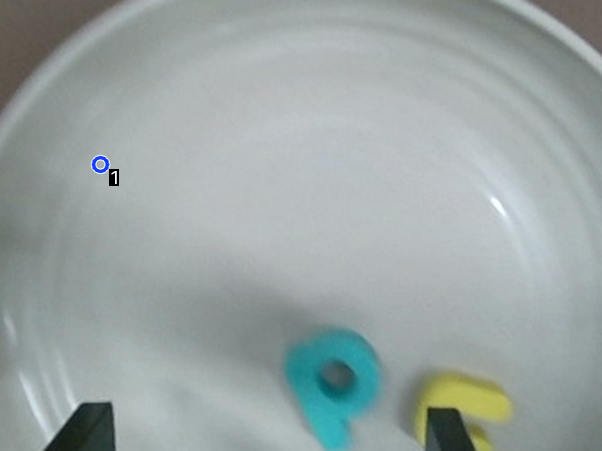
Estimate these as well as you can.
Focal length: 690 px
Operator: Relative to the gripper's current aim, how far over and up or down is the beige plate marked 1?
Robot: Left 48mm, up 62mm
